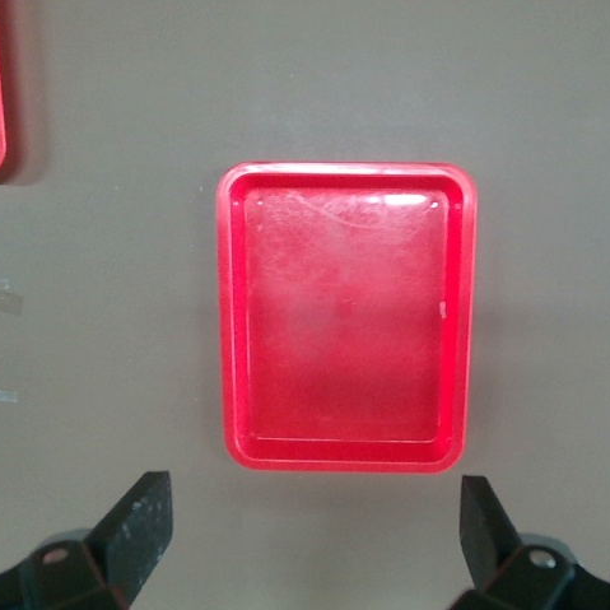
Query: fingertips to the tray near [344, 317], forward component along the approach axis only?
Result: About 38.6 cm.
